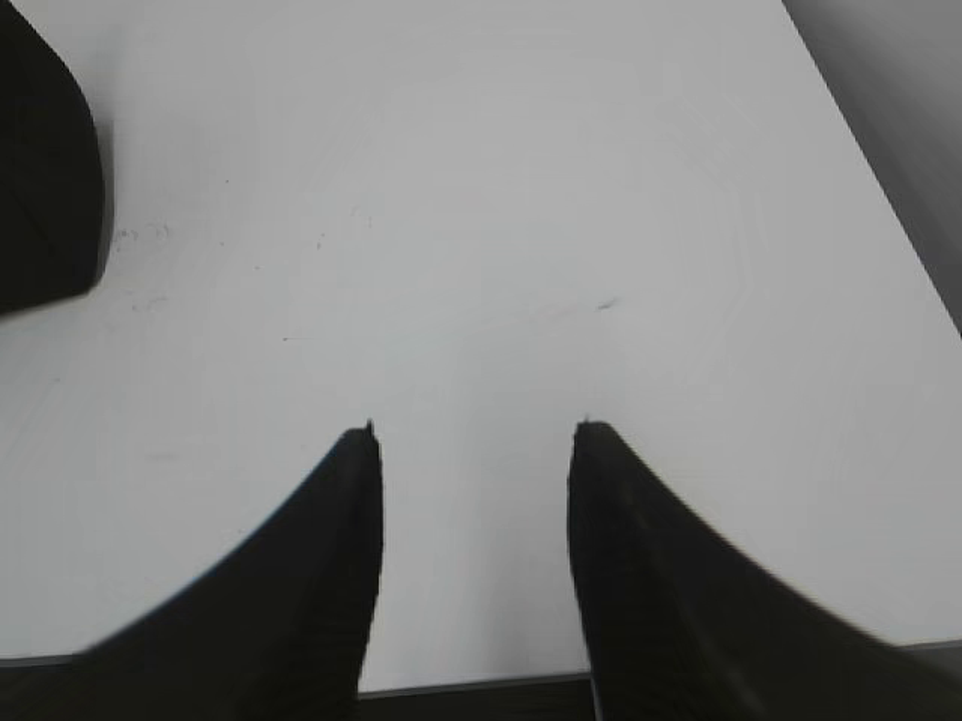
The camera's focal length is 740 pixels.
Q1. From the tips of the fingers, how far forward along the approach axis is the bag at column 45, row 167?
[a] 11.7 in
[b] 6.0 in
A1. [a] 11.7 in

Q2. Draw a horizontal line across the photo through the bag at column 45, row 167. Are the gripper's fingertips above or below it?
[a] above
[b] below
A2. [b] below

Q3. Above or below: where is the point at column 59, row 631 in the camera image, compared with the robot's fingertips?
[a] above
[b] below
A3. [b] below

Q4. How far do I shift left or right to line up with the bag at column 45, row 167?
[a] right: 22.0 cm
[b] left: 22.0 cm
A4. [b] left: 22.0 cm

